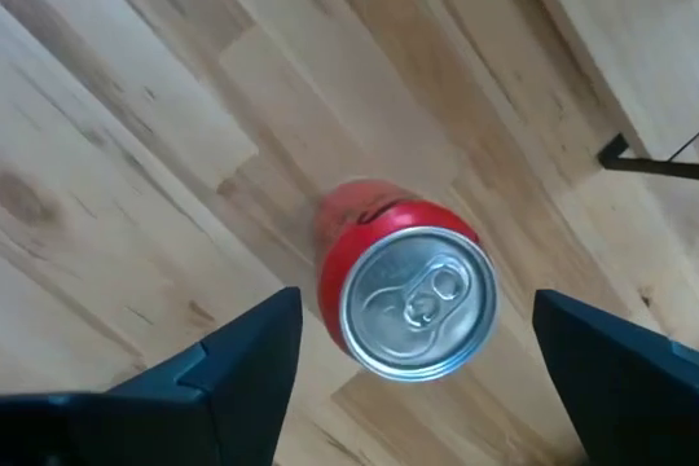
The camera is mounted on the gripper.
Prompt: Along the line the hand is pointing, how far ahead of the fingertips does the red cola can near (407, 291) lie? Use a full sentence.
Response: Depth-wise, along the approach, the red cola can near (407, 291) lies in front of the fingers by 2.7 cm.

